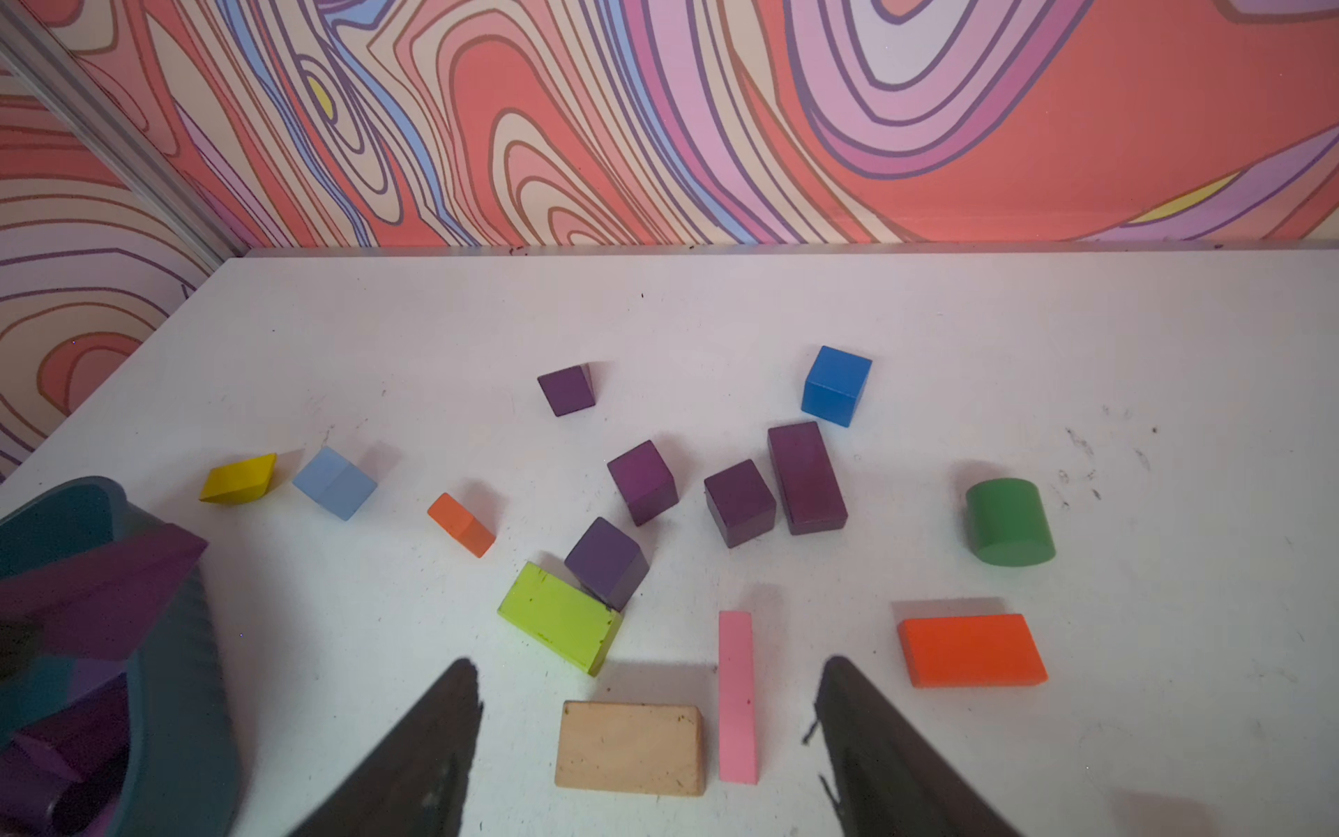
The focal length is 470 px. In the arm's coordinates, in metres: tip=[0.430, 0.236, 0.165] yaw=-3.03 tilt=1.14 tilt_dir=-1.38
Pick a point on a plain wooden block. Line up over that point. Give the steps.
Plain wooden block: at (630, 746)
Where the gripper would land: (698, 752)
Offset right in the image ≈ -0.029 m
Offset up in the image ≈ 0.002 m
Image right, in the arm's axes = (cos(yaw), sin(yaw)) = (cos(-3.03), sin(-3.03)) = (-0.994, -0.111)
Image up, in the arm's axes = (-sin(yaw), cos(yaw)) = (0.111, -0.994)
Move = offset right × image right + offset up × image up = -0.029 × (-0.994, -0.111) + 0.002 × (0.111, -0.994) = (0.029, 0.001) m
New position = tip + move = (0.430, 0.236) + (0.029, 0.001) = (0.459, 0.237) m
Length of the move = √(0.029² + 0.001²) = 0.029 m
Lined up before the move (within 0.02 m)? 0.029 ≥ 0.02, so no
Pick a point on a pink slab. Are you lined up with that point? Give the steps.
Pink slab: at (736, 695)
Where the gripper would land: (698, 752)
Offset right in the image ≈ 0.017 m
Offset up in the image ≈ 0.019 m
Image right, in the arm's axes = (cos(yaw), sin(yaw)) = (cos(-3.03), sin(-3.03)) = (-0.994, -0.111)
Image up, in the arm's axes = (-sin(yaw), cos(yaw)) = (0.111, -0.994)
Move = offset right × image right + offset up × image up = 0.017 × (-0.994, -0.111) + 0.019 × (0.111, -0.994) = (-0.015, -0.021) m
New position = tip + move = (0.430, 0.236) + (-0.015, -0.021) = (0.415, 0.215) m
Length of the move = √((-0.015)² + (-0.021)²) = 0.026 m
Lined up (within 0.02 m)? 0.026 ≥ 0.02, so no
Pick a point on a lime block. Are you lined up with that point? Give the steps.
Lime block: at (558, 616)
Where the gripper would land: (698, 752)
Offset right in the image ≈ -0.071 m
Offset up in the image ≈ 0.057 m
Image right, in the arm's axes = (cos(yaw), sin(yaw)) = (cos(-3.03), sin(-3.03)) = (-0.994, -0.111)
Image up, in the arm's axes = (-sin(yaw), cos(yaw)) = (0.111, -0.994)
Move = offset right × image right + offset up × image up = -0.071 × (-0.994, -0.111) + 0.057 × (0.111, -0.994) = (0.077, -0.049) m
New position = tip + move = (0.430, 0.236) + (0.077, -0.049) = (0.507, 0.187) m
Length of the move = √(0.077² + (-0.049)²) = 0.091 m
Lined up (within 0.02 m)? 0.091 ≥ 0.02, so no
